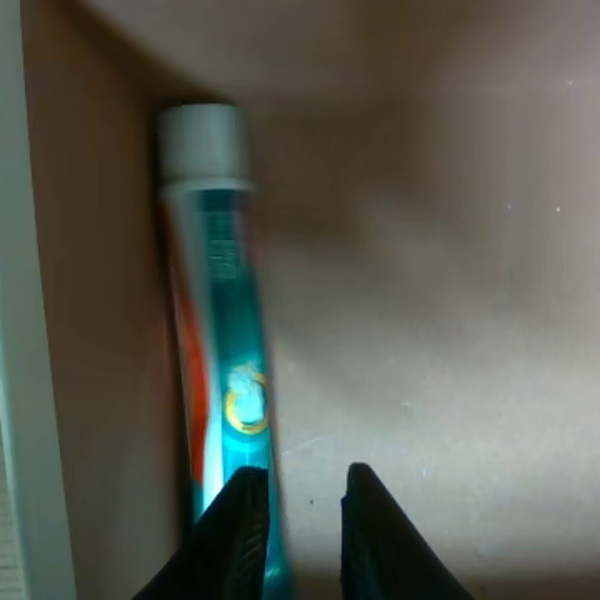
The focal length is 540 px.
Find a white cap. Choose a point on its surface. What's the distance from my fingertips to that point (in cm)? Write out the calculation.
Where the fingertips would meet: pixel (286, 492), depth ≈ 9.5 cm
White cap: pixel (200, 127), depth ≈ 13.8 cm
Forward = object depth − fingertip depth = 13.8 − 9.5 = 4.3 cm
Right of the fingertips ≈ -2.2 cm
Down from the fingertips ≈ -7.8 cm
Distance = √(forward² + right² + down²) = √(4.3² + (-2.2)² + (-7.8)²) = 9.2 cm
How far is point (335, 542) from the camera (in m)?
0.163
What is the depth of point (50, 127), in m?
0.081
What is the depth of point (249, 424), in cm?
14.8
